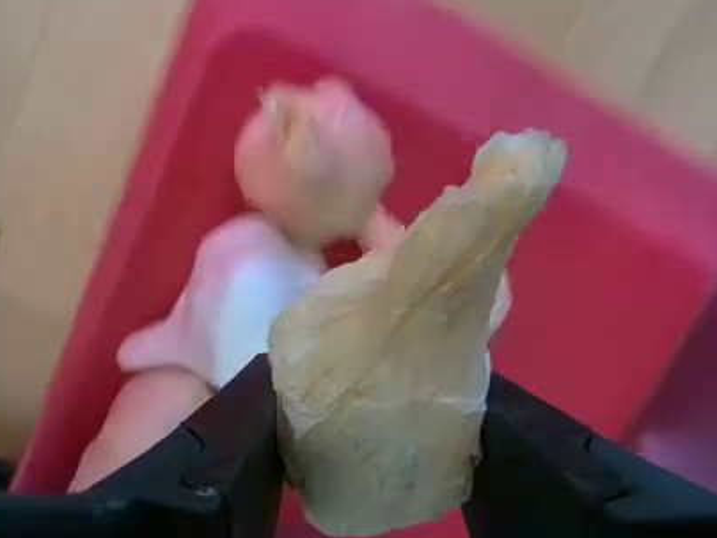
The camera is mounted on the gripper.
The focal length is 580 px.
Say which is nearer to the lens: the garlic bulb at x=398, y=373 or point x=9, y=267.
The garlic bulb at x=398, y=373
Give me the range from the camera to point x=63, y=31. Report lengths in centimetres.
Roughly 16.1 centimetres
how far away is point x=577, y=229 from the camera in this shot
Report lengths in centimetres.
Roughly 24.6 centimetres
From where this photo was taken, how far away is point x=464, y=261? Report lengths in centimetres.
Roughly 7.6 centimetres
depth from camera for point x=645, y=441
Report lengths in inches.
Roughly 11.7 inches
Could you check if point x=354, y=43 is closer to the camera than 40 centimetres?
Yes
